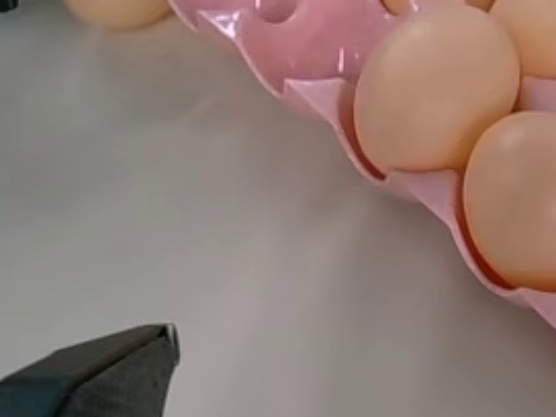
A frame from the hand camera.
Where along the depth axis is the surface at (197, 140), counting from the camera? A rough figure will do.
about 0.25 meters

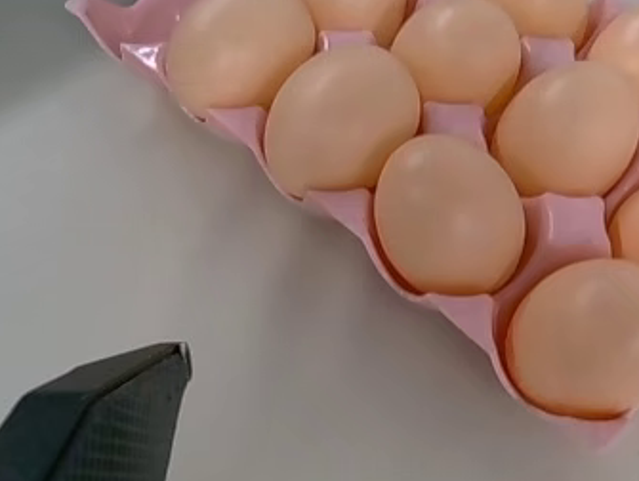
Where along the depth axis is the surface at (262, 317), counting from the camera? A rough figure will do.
about 0.21 meters

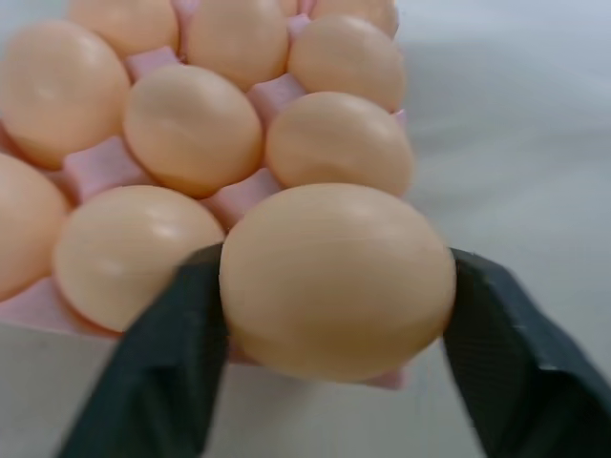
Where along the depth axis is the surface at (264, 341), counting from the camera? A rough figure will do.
about 0.07 meters

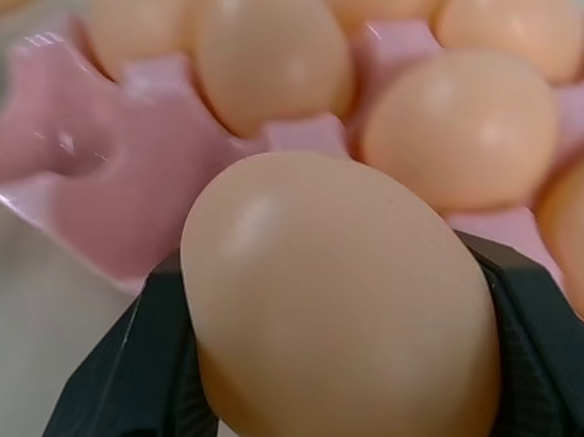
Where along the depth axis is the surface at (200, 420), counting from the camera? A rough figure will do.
about 0.07 meters

